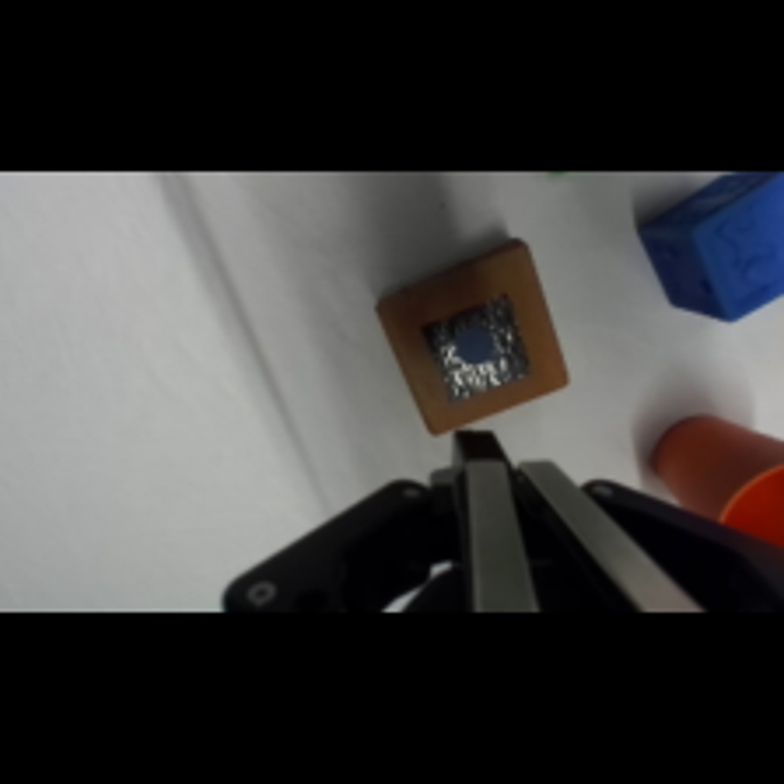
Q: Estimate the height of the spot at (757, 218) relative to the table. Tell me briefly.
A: It's 1.9 inches up.
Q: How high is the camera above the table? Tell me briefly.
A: The camera is at 11.0 inches.
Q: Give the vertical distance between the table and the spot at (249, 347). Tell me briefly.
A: Its height is 0.0 inches.
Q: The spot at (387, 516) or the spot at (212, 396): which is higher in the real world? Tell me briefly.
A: It's the spot at (387, 516).
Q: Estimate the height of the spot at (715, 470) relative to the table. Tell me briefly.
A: Its height is 2.2 inches.
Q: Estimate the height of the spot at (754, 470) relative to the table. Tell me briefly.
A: It's 2.9 inches up.
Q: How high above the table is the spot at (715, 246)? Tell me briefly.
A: Its height is 1.9 inches.
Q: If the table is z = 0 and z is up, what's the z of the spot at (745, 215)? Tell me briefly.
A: It's 1.9 inches up.
